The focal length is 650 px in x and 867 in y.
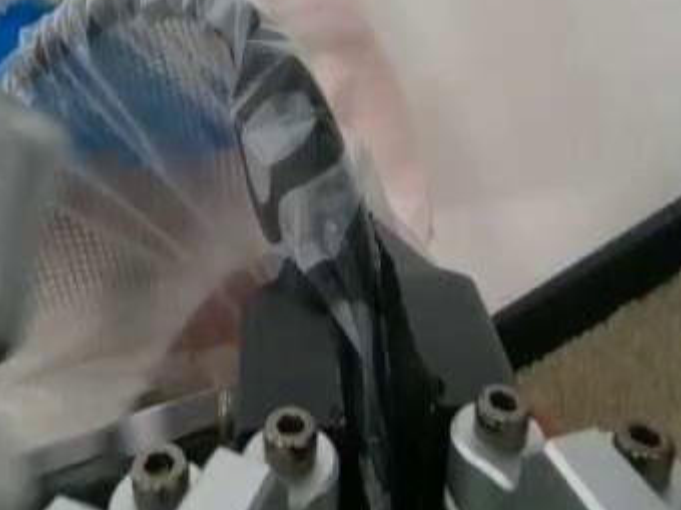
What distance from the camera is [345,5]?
0.32 m

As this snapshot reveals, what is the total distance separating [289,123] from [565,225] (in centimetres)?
42.9

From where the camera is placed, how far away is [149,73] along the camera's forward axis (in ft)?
0.47

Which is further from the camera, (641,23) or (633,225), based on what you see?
(633,225)

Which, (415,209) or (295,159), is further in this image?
(415,209)

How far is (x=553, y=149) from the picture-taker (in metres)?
0.47

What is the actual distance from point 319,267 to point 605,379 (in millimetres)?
462

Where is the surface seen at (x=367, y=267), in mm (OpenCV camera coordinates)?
(4, 1, 108)

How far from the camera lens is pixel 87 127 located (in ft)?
0.50

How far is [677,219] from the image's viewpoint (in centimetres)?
50.7

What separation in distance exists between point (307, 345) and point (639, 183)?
45.5cm

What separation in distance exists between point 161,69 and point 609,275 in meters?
0.45

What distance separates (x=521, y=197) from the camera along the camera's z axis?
1.598ft

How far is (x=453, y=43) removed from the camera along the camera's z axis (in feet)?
1.41

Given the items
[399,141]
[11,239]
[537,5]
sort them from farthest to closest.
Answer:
1. [537,5]
2. [399,141]
3. [11,239]

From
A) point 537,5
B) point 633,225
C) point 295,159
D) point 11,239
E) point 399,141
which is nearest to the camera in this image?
point 295,159

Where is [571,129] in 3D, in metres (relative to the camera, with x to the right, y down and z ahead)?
(0.158, -0.066, 0.467)

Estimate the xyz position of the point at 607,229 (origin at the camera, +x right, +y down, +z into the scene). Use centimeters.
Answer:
(19.9, -1.5, 51.0)

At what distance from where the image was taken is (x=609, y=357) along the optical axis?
52.1cm

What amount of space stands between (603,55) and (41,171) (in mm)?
400

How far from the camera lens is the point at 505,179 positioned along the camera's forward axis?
478 mm

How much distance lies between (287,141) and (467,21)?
34.1 centimetres

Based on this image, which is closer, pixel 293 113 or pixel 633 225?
pixel 293 113
